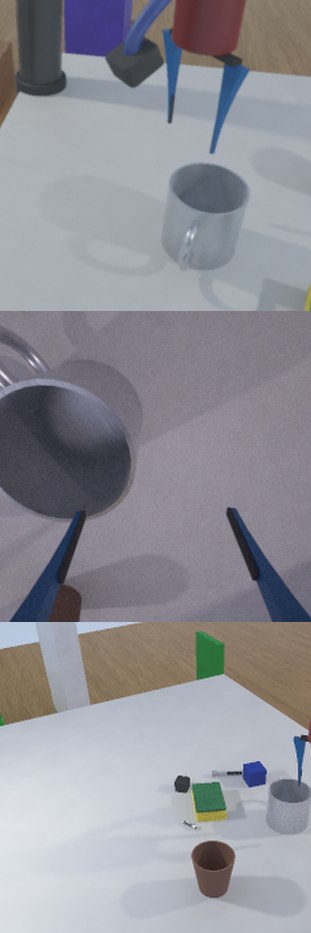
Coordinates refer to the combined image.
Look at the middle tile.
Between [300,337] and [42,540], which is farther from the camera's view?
[42,540]

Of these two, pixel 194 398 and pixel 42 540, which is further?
pixel 42 540

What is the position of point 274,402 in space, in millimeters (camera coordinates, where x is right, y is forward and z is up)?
(100, 219, 54)

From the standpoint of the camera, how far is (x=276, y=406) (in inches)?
8.68

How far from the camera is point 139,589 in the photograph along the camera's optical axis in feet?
1.094

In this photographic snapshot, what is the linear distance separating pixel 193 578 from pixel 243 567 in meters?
0.062

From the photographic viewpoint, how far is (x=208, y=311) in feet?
0.615

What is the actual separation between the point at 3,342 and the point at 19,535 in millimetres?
211

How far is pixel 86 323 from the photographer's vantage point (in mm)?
191

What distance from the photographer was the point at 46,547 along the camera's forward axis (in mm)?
298

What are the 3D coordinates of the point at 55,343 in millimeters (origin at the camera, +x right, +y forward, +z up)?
(-77, 197, 95)

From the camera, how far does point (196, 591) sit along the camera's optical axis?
0.334 metres

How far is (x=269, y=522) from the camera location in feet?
0.919

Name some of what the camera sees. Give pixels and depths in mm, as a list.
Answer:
- mug (57, 431): 227 mm

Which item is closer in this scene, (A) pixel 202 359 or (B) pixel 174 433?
(A) pixel 202 359

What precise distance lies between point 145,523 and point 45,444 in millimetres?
132

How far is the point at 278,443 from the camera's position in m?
0.237

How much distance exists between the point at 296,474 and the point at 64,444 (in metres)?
0.221
